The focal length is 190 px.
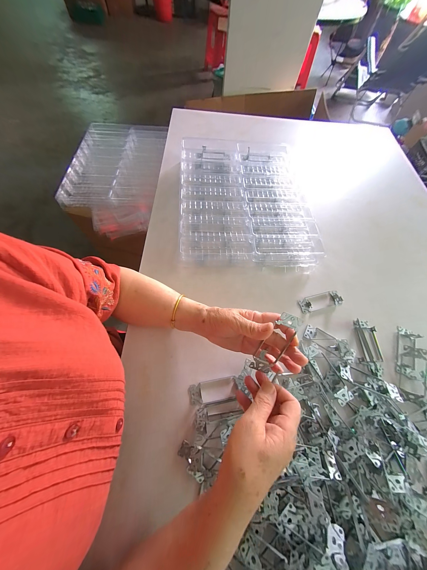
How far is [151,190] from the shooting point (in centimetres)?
63.3

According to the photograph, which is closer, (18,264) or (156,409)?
(18,264)

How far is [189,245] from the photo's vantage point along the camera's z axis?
1.463 ft

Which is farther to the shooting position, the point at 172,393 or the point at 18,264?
the point at 172,393

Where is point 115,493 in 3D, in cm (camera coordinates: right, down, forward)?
(-15.3, 32.5, 29.2)

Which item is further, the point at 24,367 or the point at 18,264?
the point at 18,264

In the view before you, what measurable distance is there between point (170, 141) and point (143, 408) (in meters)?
0.834

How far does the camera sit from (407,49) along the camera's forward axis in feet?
4.144

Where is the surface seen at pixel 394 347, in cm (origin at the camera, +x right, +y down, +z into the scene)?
(39.1, 13.4, 40.4)

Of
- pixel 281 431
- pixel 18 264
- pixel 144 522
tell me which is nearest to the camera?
pixel 18 264

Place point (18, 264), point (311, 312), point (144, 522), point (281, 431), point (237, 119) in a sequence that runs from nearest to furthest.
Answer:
point (18, 264), point (281, 431), point (144, 522), point (311, 312), point (237, 119)

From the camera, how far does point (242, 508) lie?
0.180m

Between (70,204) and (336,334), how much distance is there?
0.864 m

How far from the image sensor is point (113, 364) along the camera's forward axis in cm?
25.5

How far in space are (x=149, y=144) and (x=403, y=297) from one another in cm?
97.3

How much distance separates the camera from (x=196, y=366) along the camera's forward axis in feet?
1.213

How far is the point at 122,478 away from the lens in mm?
300

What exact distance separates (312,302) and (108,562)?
0.532m

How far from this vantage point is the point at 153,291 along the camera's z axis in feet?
1.159

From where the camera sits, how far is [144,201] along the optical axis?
0.630 metres

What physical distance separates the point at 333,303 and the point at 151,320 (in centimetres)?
41.2

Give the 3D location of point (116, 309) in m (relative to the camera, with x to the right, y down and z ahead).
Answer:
(-0.188, 0.048, 0.361)

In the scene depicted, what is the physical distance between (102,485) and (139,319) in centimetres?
21.9
